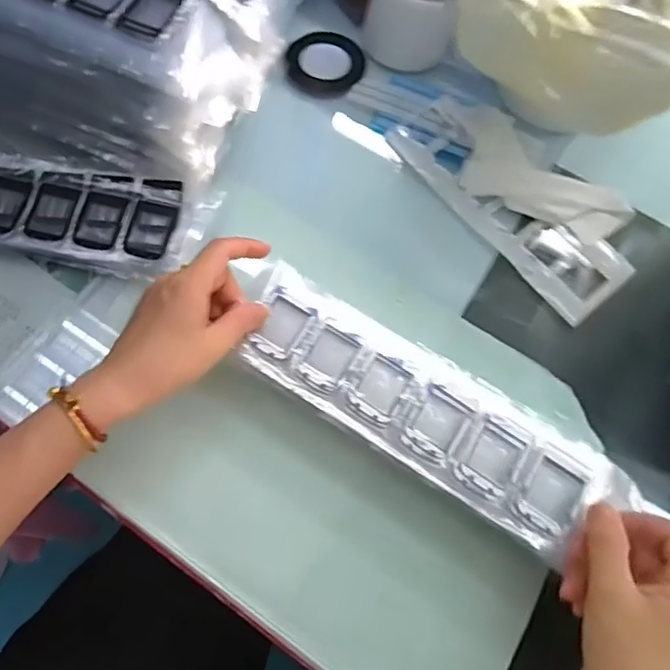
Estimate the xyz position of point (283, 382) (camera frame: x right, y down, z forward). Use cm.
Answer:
(-3.9, 3.1, 40.7)

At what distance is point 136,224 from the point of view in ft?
1.490

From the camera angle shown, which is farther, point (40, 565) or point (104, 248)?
point (40, 565)

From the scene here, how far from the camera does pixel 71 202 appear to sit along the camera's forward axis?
0.453 metres

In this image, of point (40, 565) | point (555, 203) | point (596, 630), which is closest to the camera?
point (596, 630)

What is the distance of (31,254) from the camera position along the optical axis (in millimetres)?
446

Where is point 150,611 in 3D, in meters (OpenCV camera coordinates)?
(-0.174, 0.251, 0.546)

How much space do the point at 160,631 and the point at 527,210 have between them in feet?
1.638

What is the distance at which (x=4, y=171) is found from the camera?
44.9 cm

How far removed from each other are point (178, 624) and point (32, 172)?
0.424 metres

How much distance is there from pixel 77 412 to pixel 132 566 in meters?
0.272

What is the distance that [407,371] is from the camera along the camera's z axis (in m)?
0.427

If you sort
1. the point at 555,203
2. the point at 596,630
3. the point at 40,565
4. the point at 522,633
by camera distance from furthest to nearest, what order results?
1. the point at 40,565
2. the point at 555,203
3. the point at 522,633
4. the point at 596,630

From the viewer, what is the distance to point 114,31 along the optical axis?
392mm

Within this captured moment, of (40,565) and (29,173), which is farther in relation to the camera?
(40,565)

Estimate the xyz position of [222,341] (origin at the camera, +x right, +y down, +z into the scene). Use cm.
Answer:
(-7.7, 0.3, 38.7)

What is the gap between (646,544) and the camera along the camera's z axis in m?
0.395

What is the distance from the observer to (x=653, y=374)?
1.972 ft

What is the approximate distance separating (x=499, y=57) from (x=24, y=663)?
63.2cm

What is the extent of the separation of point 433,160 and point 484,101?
84mm

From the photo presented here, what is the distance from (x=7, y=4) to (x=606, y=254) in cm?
51.8

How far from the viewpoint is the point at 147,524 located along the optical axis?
404mm

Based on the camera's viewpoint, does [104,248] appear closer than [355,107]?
Yes
